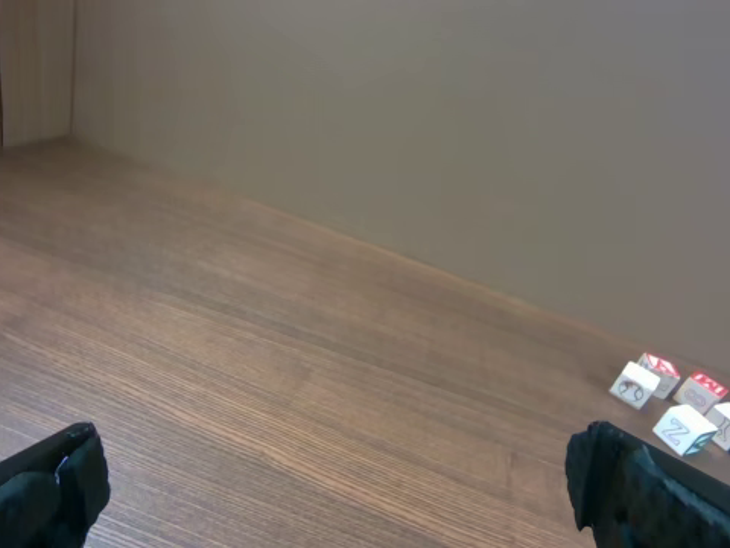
**The spot at column 250, row 168 farther than the spot at column 260, row 264 by? Report lengths in cm. Number only.**
12.6

**If you stretched a string from the spot at column 26, row 369 straight to the spot at column 304, row 493, how long would it be? Report lengths in cm. Number only.**
19.7

**Tell me the distance from the camera to the spot at column 292, row 372. Report lengths in cm. Number only.**
38.5

